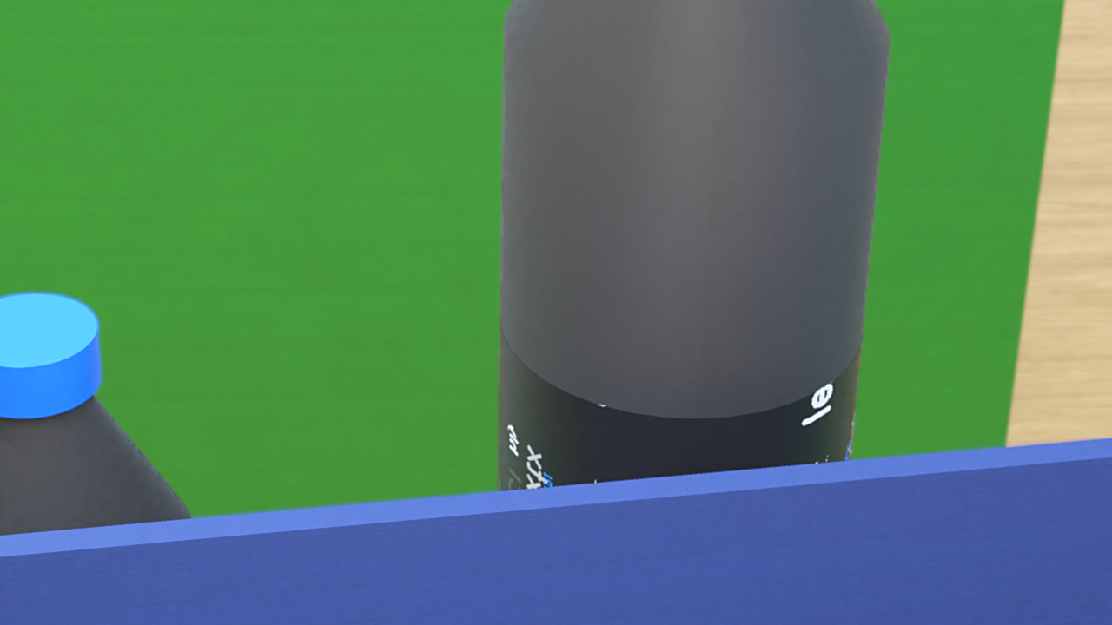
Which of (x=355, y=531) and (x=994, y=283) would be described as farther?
(x=994, y=283)

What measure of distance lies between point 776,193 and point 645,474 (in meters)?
0.079

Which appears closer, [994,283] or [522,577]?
[522,577]

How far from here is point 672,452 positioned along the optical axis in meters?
0.632

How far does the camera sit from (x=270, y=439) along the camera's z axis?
189.9 centimetres

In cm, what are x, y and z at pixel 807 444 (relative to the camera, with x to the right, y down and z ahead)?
(5.9, 3.1, 64.4)

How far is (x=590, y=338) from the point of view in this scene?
2.044 ft

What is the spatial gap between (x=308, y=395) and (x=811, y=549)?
131.3 cm

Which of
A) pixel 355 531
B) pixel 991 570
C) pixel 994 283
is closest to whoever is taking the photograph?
pixel 355 531

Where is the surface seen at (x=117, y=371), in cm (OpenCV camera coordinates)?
(-29.8, 4.0, 186.1)

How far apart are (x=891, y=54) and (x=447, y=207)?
12.13 inches

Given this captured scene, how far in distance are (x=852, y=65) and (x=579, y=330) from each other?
8.7 centimetres

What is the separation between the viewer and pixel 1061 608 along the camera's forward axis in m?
0.611

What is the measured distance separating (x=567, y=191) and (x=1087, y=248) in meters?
2.000

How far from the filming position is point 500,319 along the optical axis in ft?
2.165

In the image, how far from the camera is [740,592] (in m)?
0.592

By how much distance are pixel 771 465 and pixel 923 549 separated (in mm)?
56

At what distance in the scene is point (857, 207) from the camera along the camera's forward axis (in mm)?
621

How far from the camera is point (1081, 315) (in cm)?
244.5

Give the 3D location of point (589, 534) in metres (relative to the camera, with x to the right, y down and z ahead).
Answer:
(0.007, 0.047, 0.576)

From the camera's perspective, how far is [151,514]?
610 millimetres

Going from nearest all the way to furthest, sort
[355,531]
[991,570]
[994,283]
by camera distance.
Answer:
[355,531] → [991,570] → [994,283]
